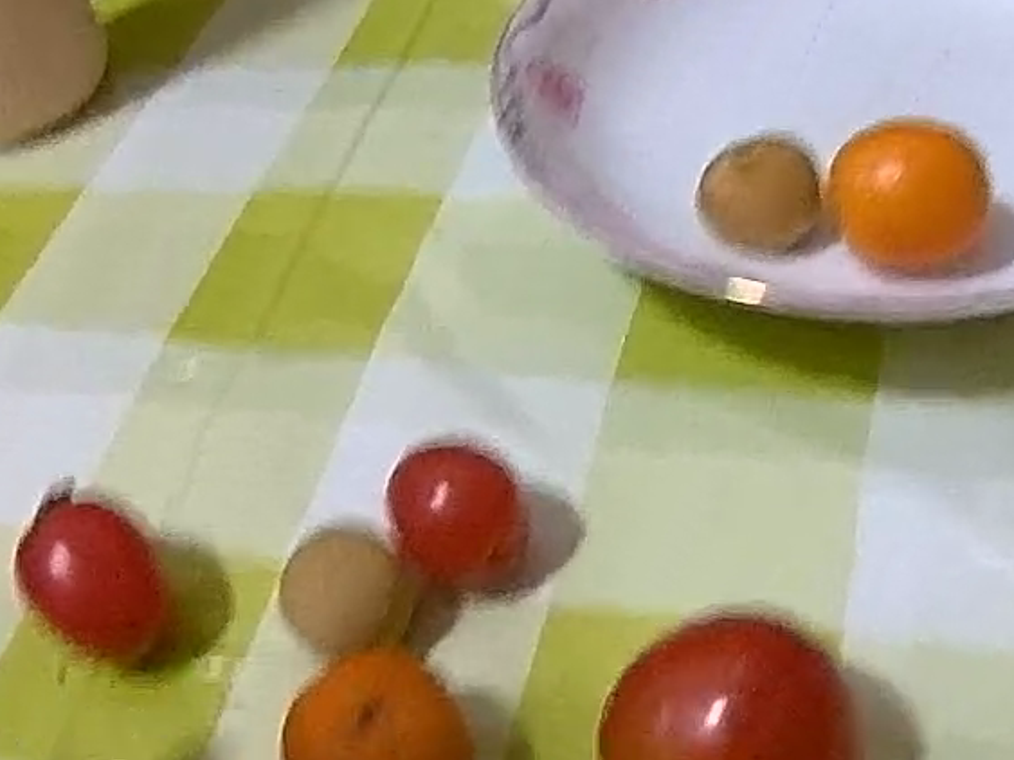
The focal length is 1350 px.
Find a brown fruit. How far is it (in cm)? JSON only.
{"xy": [760, 195], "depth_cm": 27.7}
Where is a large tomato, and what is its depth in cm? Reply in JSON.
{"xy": [728, 741], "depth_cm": 19.4}
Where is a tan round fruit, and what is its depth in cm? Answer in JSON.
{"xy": [346, 586], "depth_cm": 23.7}
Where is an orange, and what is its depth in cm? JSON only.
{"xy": [908, 195], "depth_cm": 26.4}
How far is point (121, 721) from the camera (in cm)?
24.6
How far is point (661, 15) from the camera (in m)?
0.339
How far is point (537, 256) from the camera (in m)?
0.311
